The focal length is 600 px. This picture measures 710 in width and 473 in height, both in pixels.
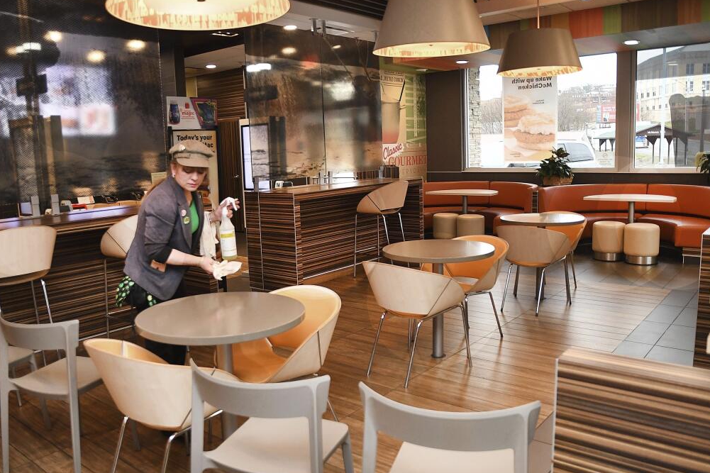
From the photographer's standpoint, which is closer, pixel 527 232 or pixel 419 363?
pixel 419 363

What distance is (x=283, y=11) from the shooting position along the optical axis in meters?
2.82

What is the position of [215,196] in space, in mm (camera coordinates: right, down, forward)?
(-2767, -804, 11911)

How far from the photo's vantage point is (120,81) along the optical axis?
20.2ft

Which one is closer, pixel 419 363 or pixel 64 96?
pixel 419 363

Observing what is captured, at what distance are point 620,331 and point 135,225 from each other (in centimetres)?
420

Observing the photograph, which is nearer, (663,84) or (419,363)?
(419,363)

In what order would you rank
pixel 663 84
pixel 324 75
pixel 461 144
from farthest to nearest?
pixel 461 144
pixel 663 84
pixel 324 75

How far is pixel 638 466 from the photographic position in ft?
5.36

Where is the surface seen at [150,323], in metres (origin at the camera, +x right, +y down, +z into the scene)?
(-0.95, 0.40, 2.76)

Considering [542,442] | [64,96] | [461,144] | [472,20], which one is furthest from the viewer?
[461,144]

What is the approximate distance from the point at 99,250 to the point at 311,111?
3582 millimetres

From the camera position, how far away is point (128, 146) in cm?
622

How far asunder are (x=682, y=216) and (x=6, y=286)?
8463mm

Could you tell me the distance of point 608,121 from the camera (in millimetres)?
10267

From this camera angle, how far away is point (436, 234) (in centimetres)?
991

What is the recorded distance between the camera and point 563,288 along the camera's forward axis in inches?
268

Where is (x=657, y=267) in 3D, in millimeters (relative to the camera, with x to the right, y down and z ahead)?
(3851, 400, 7891)

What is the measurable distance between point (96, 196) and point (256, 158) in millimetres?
1893

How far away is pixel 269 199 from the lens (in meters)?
6.78

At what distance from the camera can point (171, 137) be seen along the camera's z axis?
10343 mm

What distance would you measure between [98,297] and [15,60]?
2.28 metres

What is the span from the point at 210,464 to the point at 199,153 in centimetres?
179
